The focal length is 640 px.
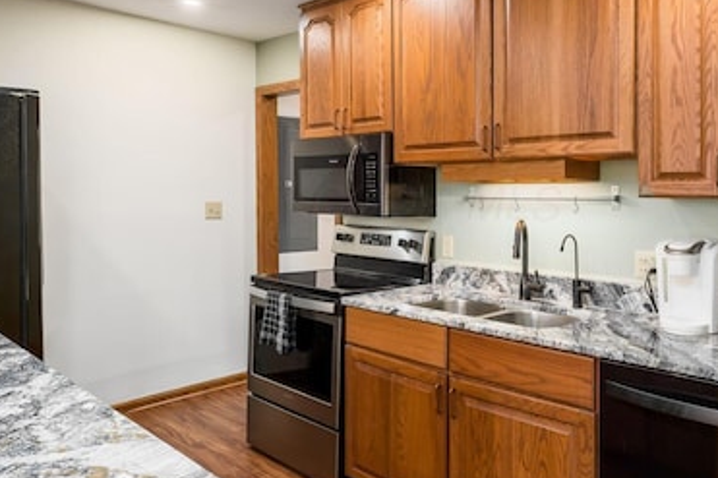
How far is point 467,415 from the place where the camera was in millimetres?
2332

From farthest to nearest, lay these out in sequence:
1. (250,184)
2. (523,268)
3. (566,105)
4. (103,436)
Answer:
(250,184), (523,268), (566,105), (103,436)

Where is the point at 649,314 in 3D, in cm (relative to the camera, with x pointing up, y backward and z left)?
(-29, -232, -110)

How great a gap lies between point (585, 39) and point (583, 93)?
0.20 meters

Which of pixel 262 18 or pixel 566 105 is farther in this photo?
pixel 262 18

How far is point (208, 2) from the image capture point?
359 centimetres

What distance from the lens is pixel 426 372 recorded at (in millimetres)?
2483

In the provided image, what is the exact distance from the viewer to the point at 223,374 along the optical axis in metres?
4.53

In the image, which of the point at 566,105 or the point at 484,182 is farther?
the point at 484,182

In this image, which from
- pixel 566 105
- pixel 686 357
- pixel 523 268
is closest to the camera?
pixel 686 357

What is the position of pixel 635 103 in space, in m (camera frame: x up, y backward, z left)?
(0.47, -2.08, -0.95)

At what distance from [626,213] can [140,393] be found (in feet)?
10.1

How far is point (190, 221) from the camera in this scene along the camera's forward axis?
430 cm

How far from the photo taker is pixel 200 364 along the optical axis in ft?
14.4

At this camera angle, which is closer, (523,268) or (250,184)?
(523,268)

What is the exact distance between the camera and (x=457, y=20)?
2.67 metres

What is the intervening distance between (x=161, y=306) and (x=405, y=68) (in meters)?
2.27

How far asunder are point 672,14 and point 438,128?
43.1 inches

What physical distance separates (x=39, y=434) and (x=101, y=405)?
14 cm

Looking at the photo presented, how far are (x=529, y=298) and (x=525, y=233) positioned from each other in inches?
11.8

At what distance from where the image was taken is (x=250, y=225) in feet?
15.0

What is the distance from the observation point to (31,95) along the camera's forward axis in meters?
2.86

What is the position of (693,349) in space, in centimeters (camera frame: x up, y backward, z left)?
(-33, -183, -101)
